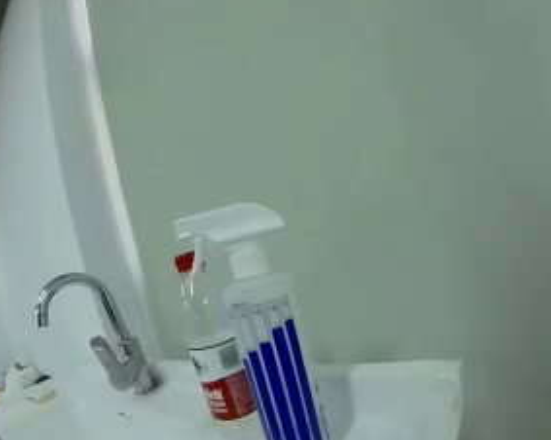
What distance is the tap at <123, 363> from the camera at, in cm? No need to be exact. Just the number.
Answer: 41
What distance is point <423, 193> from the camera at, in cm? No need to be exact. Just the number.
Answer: 41
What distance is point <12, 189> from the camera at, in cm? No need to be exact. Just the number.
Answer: 109
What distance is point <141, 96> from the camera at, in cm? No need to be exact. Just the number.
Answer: 74
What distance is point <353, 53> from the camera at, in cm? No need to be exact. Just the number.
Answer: 45
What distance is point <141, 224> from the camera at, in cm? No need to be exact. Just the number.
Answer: 77
